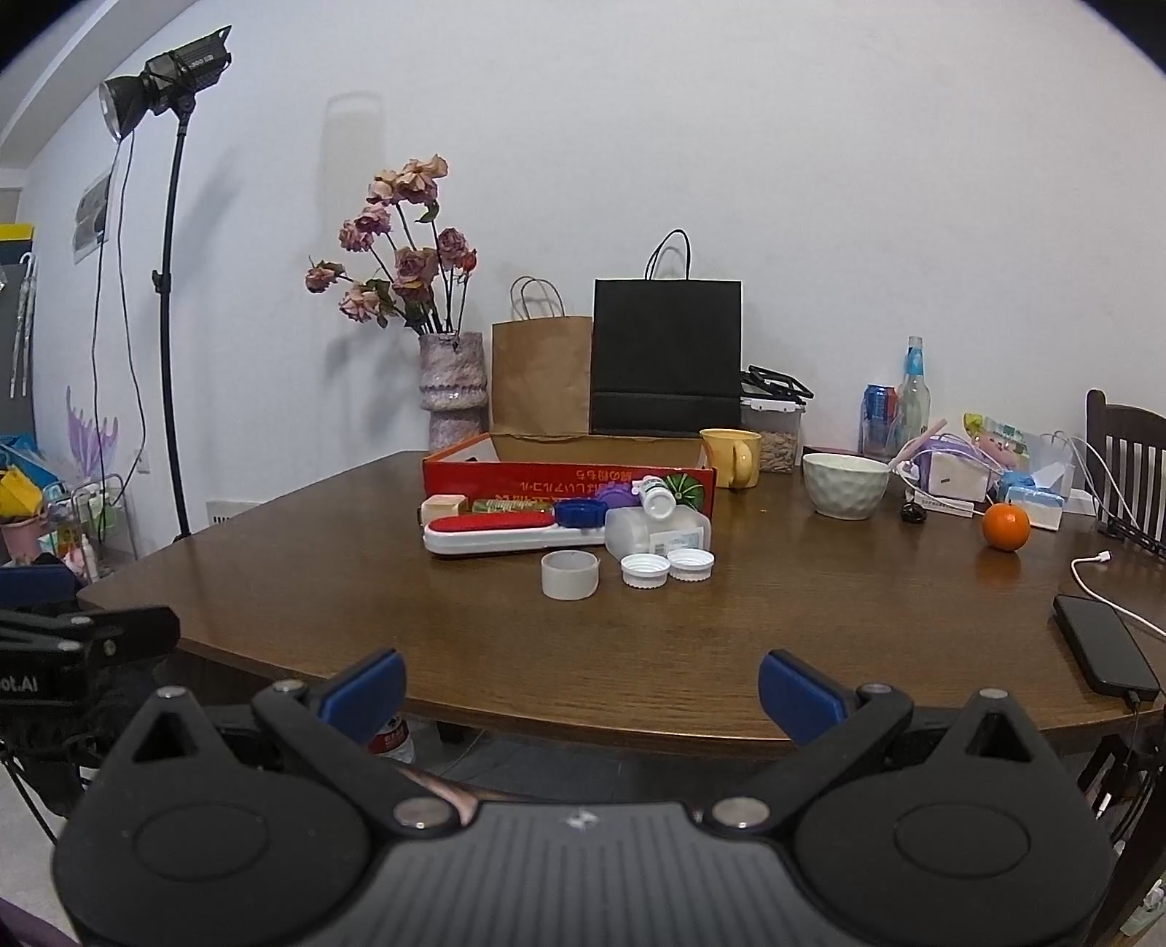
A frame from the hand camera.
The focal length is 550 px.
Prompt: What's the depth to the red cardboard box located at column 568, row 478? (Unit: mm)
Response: 585mm

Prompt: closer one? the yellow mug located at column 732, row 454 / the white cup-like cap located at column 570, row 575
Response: the white cup-like cap

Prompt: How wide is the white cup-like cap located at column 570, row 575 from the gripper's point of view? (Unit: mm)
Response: 46mm

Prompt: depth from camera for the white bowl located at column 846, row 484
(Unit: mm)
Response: 603mm

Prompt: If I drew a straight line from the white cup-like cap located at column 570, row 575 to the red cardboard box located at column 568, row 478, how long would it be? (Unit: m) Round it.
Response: 0.19m

